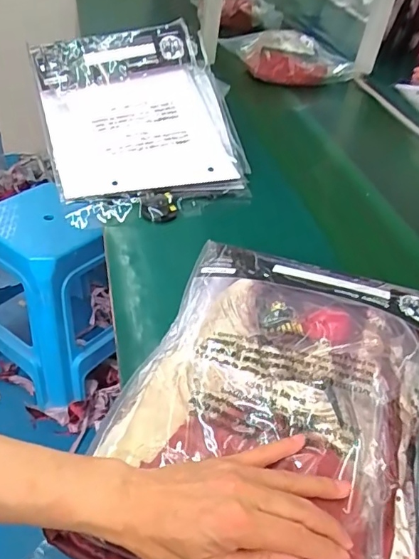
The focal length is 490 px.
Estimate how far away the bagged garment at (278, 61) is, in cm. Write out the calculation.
Opposite edges: (219, 40), (354, 75)
Actual size ≈ 36.4 cm
Size in the image = √((354 - 219)² + (75 - 40)²) = 139 px
Distance from the camera = focal length · actual size / size in the image = 490 · 36.4 / 139 = 128.3 cm
